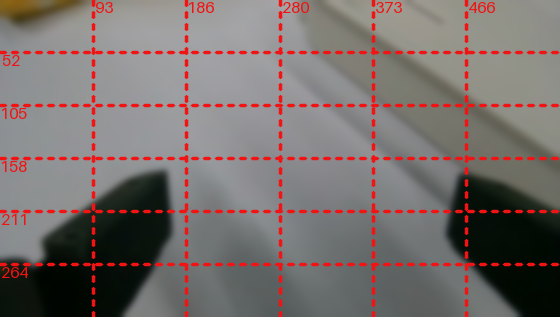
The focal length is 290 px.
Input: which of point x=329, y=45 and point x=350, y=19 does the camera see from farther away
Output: point x=329, y=45
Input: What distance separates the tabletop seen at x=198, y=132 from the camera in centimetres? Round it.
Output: about 14 cm
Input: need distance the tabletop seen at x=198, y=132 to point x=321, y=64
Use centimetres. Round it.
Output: about 7 cm
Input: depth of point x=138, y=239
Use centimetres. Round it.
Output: about 7 cm
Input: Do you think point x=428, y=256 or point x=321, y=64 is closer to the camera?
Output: point x=428, y=256
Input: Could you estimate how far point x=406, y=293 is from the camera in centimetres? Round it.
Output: about 11 cm
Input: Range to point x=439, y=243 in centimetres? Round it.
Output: about 11 cm
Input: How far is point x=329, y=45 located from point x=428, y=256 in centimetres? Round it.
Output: about 11 cm
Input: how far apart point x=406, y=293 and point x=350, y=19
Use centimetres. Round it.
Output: about 11 cm
